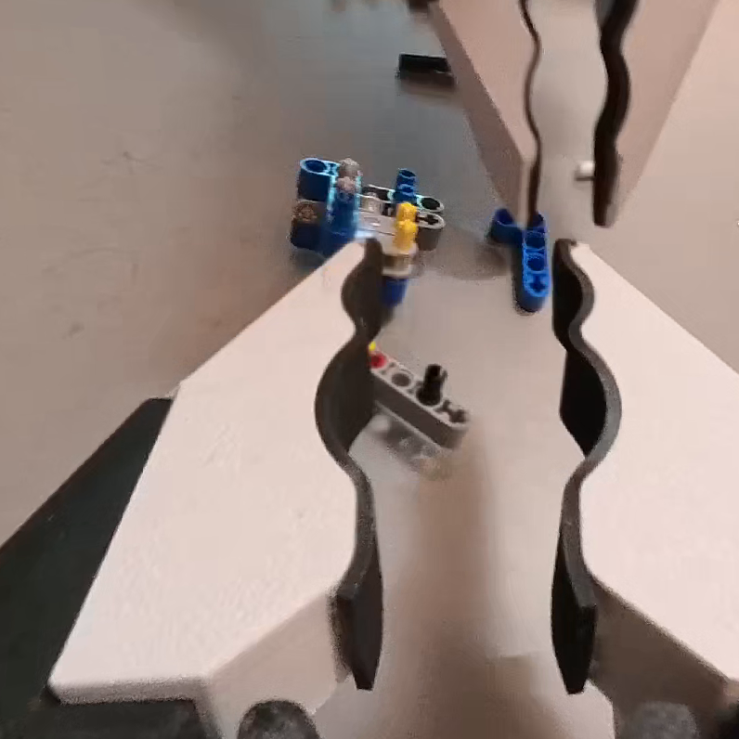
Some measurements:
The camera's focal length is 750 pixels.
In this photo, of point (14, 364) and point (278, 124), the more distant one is point (278, 124).
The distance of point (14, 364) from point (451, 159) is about 13.5 cm.
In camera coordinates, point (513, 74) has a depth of 17.0 cm.
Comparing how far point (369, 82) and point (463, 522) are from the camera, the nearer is point (463, 522).
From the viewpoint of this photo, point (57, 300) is 20.3 cm away.
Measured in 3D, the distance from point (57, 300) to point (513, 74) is 12.8 cm.
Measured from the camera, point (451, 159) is 23.4 cm away.
